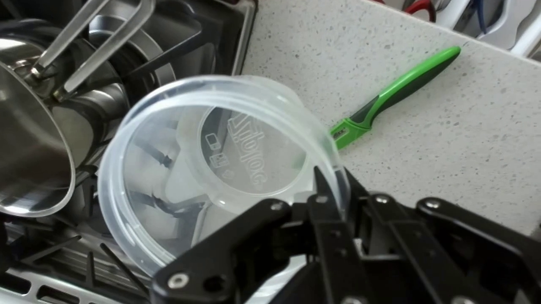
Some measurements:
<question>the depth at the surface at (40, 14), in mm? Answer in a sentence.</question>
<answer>Looking through the camera, the surface at (40, 14) is about 340 millimeters away.</answer>
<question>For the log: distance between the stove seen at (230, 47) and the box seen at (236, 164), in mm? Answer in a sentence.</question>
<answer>The real-world distance between the stove seen at (230, 47) and the box seen at (236, 164) is approximately 144 millimeters.</answer>
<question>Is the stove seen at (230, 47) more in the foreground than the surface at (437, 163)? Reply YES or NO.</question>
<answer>YES</answer>
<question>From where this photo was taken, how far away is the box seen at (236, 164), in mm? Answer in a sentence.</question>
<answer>From the viewpoint of this photo, the box seen at (236, 164) is 210 millimeters away.</answer>
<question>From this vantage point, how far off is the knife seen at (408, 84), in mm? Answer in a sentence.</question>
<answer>The knife seen at (408, 84) has a depth from the camera of 300 millimeters.</answer>
